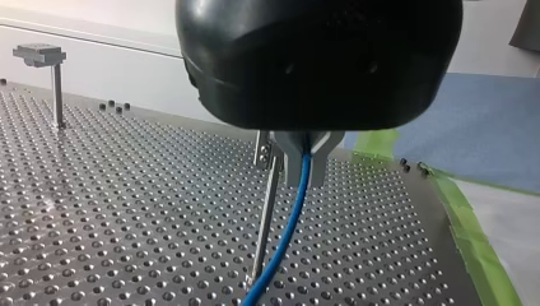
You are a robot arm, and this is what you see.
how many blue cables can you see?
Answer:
just one
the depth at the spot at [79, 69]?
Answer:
1.190 metres, roughly.
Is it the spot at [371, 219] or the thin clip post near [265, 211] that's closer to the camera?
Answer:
I'd say the thin clip post near [265, 211].
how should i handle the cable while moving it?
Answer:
hold it gently and keep some slack so it doesn't kink or get yanked.
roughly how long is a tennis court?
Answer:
about 24 metres
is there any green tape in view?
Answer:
yes, there's green tape over on the right side.
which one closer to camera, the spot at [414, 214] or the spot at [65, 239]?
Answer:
The spot at [65, 239], it seems.
